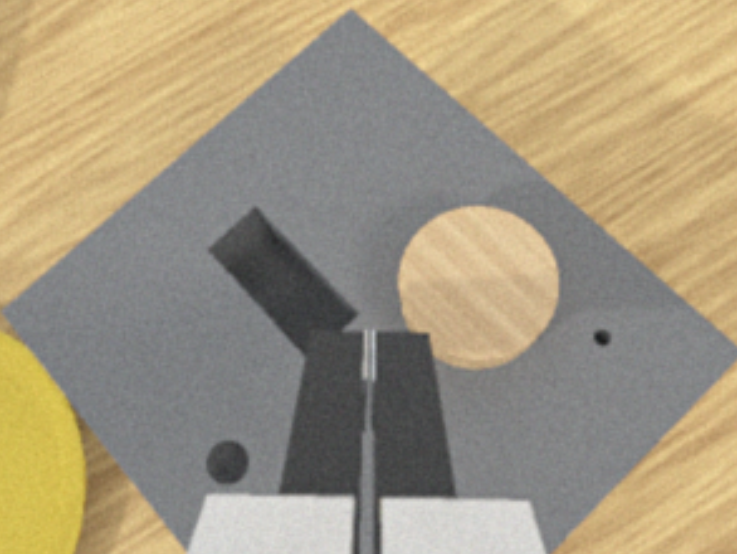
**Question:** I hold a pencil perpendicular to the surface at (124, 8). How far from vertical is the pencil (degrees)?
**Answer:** 0

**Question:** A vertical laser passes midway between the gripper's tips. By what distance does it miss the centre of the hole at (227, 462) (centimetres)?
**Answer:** 5.3

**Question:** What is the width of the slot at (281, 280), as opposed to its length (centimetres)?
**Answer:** 2.2

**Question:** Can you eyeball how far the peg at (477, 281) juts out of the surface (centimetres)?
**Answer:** 1.9

